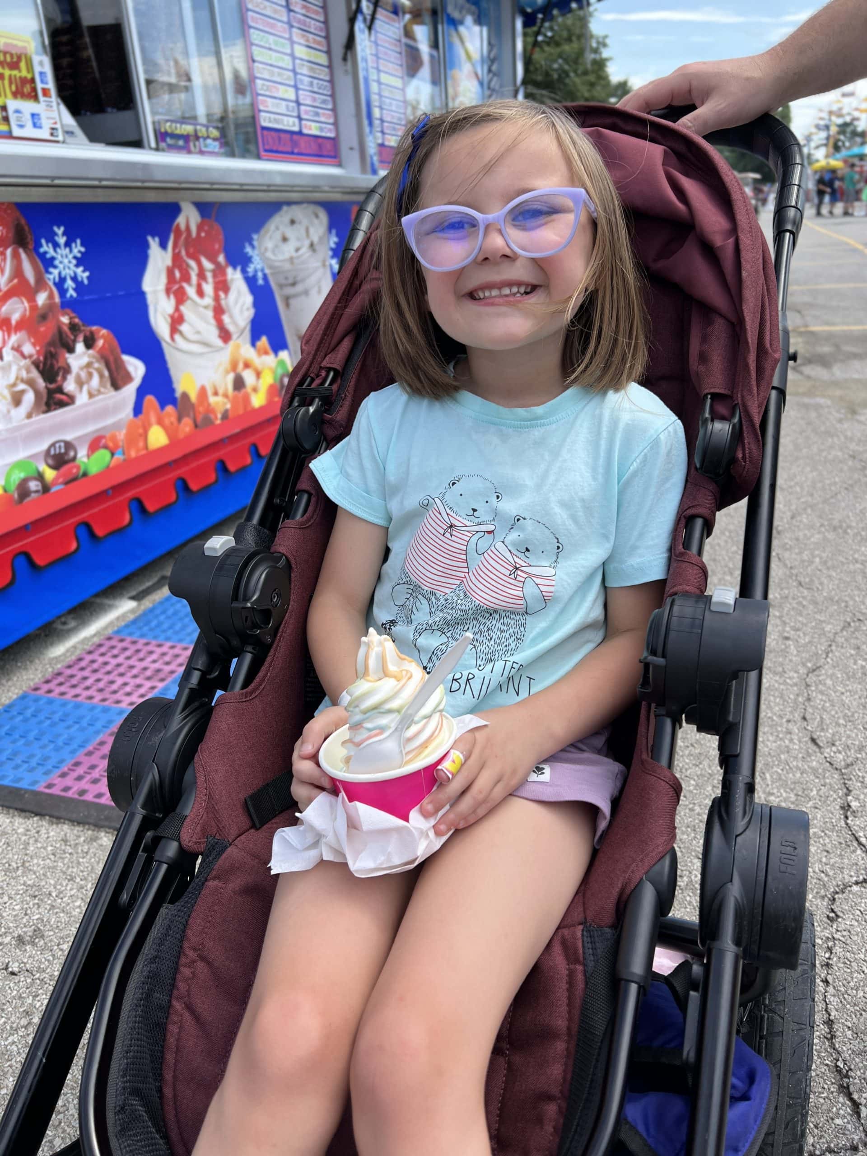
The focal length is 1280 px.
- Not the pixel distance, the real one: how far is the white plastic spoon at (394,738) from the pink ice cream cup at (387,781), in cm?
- Around 2.6 cm.
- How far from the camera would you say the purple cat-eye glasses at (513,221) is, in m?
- It's roughly 0.835 m from the lens.
